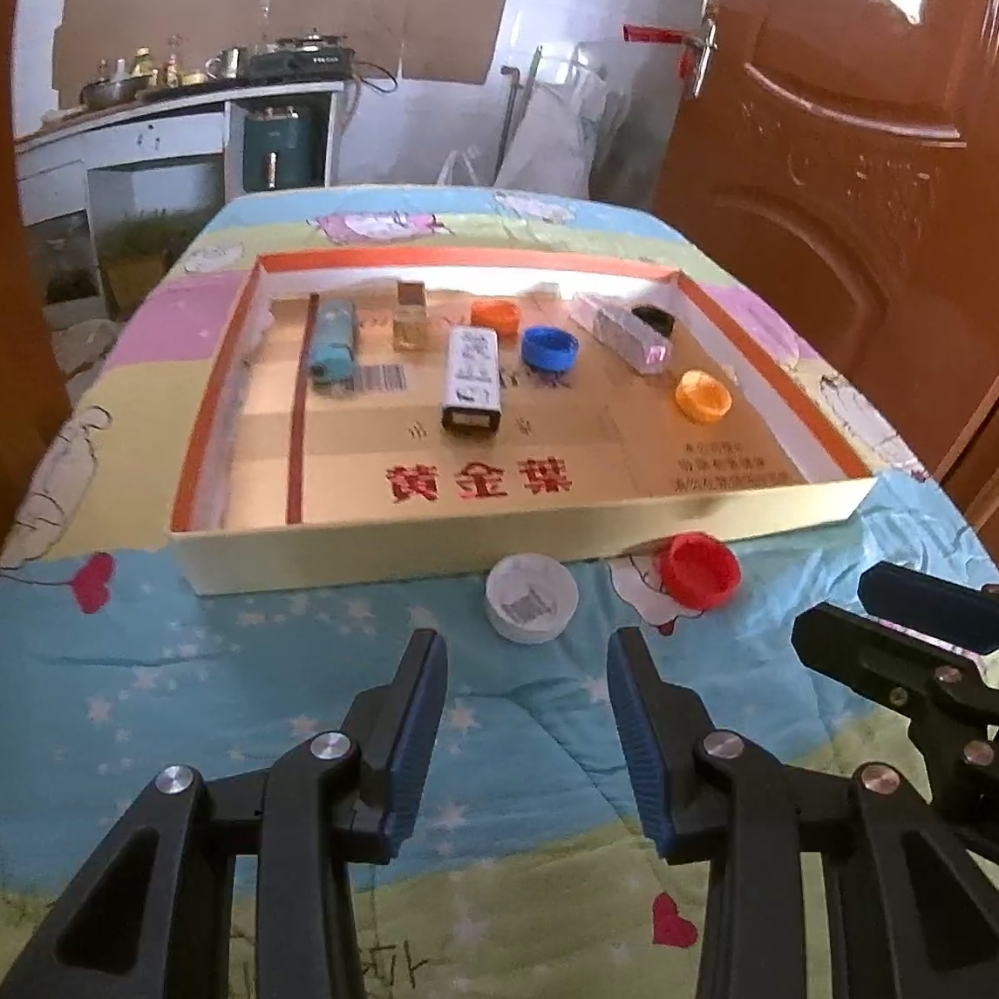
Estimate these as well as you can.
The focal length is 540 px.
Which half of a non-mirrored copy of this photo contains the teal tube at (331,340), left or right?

left

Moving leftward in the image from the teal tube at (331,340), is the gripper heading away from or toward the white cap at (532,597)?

away from

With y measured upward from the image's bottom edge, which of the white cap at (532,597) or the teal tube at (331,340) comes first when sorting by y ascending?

the white cap

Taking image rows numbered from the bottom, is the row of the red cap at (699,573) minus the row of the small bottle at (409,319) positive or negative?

negative

